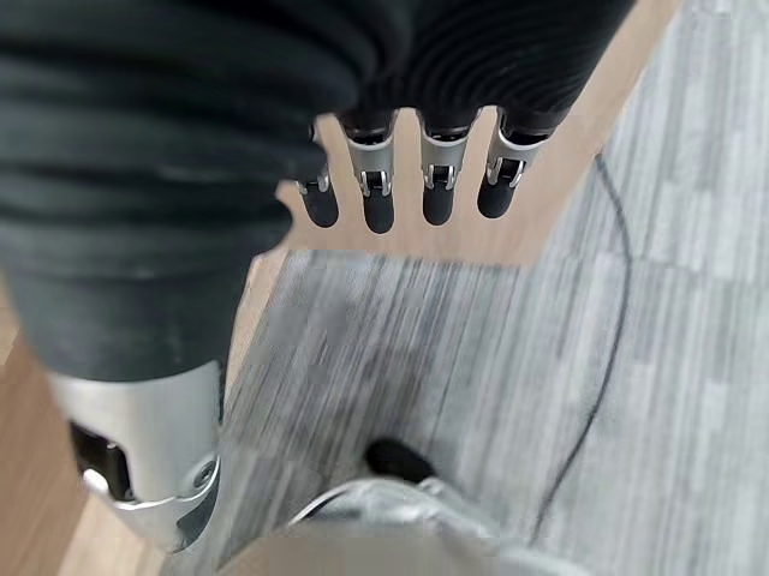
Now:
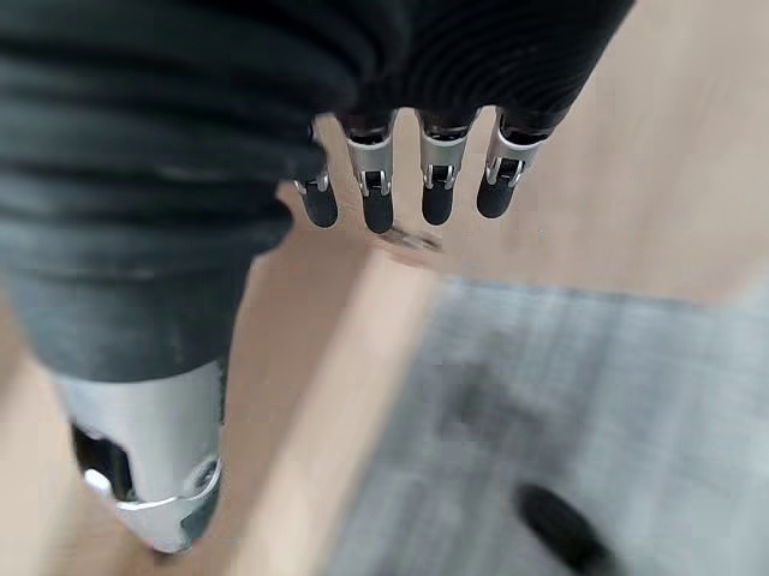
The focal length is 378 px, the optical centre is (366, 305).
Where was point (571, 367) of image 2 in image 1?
[414, 329]
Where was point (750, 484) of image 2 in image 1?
[551, 413]
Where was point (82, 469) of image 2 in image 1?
on the gripper
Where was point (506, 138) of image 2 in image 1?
on the gripper
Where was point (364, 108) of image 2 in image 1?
on the gripper
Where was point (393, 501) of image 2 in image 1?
[256, 476]
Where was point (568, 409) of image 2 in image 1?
[413, 366]
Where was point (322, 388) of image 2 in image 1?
hidden
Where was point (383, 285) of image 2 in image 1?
hidden
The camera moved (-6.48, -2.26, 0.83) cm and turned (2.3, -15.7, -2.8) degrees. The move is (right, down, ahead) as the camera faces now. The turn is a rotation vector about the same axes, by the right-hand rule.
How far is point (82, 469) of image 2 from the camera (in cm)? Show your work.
Match in image 1: it moves with the camera, so can't triangulate
Depth by eye ≈ 6.3 cm
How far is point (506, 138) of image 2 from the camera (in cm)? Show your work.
Match in image 1: it moves with the camera, so can't triangulate
Depth by eye ≈ 12.1 cm
